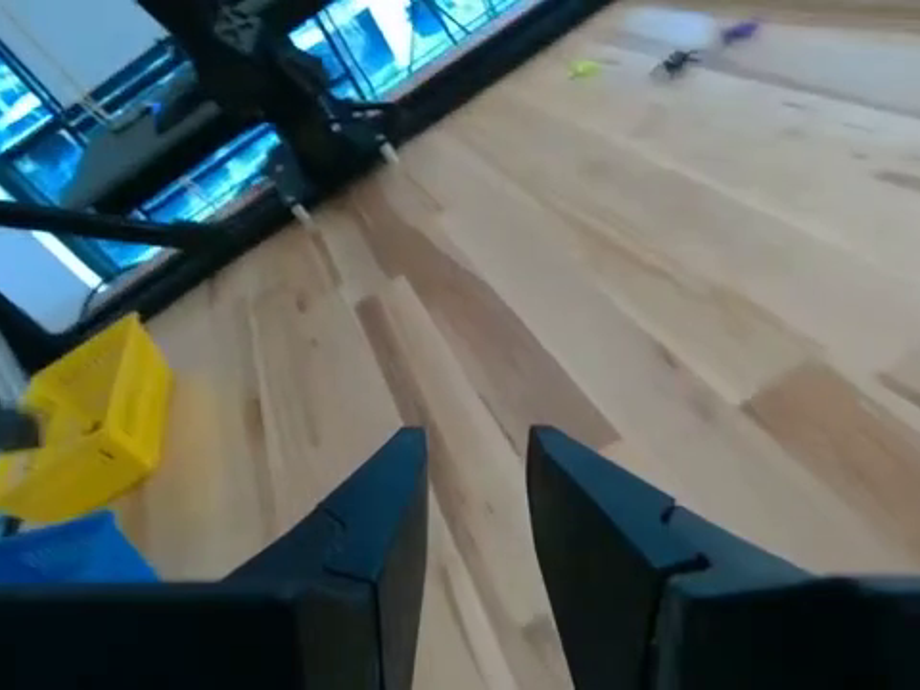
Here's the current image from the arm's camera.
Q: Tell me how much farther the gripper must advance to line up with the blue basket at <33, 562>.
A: 19 cm
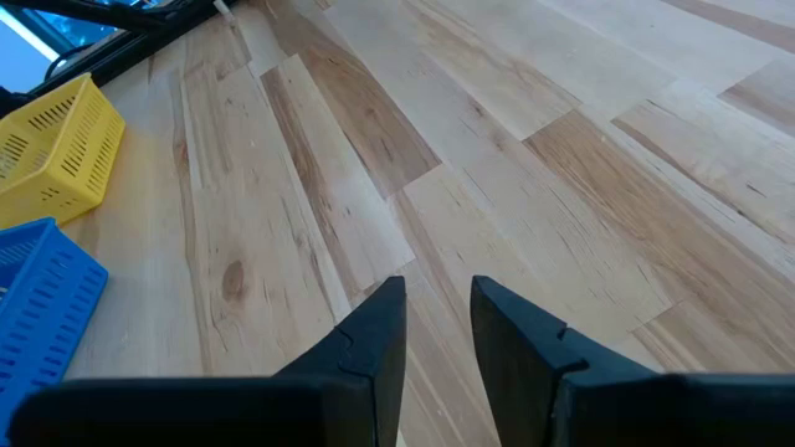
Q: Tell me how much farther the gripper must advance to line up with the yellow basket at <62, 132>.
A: 26 cm
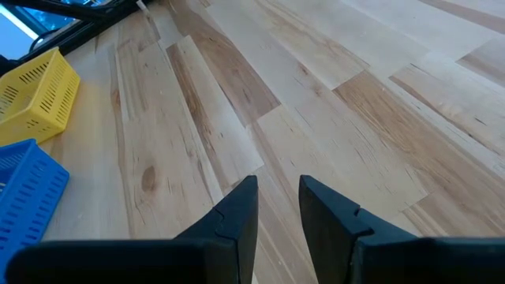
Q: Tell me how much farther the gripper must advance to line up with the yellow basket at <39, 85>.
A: 26 cm
